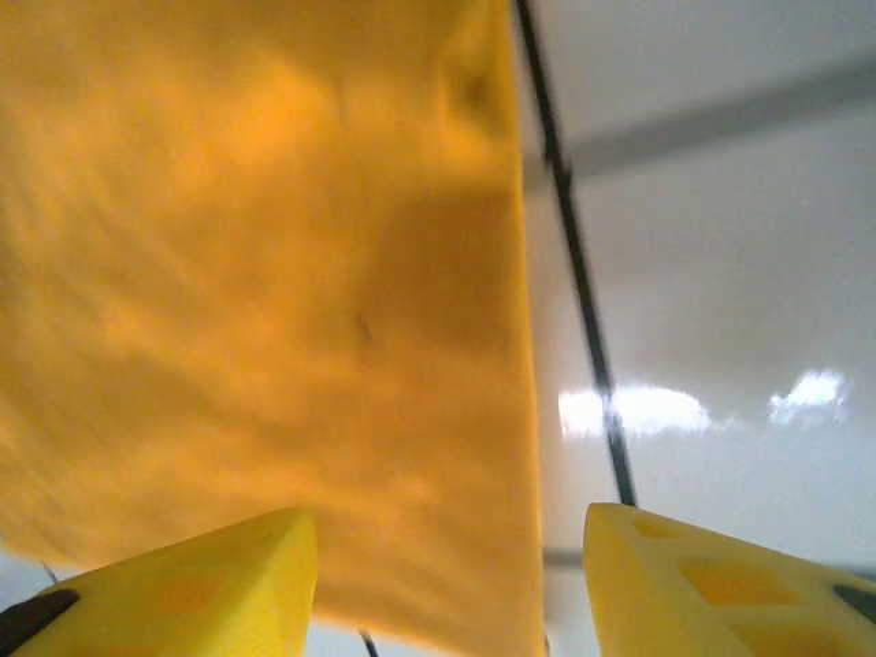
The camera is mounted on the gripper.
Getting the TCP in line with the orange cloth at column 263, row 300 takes 48 millimetres to the left and 17 millimetres up.
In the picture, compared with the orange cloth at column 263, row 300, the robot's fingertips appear lower.
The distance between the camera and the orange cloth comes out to 143 millimetres.
